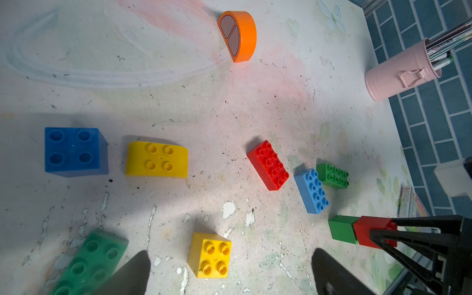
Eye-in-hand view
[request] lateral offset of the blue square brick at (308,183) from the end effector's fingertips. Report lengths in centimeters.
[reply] 12.6 cm right
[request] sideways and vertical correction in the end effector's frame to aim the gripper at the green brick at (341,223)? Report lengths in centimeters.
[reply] 18.9 cm right, then 13.2 cm down
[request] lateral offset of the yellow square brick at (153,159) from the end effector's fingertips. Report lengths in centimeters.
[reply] 7.9 cm left
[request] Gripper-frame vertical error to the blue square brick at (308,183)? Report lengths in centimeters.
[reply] 6.8 cm down
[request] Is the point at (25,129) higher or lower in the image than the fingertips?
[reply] higher
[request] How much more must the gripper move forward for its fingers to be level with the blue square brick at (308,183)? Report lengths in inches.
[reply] 6.3 in
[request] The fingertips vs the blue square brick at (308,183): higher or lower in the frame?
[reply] lower
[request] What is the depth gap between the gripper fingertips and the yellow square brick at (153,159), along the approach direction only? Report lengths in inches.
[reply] 3.5 in
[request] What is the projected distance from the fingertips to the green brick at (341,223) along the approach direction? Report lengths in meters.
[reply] 0.141 m
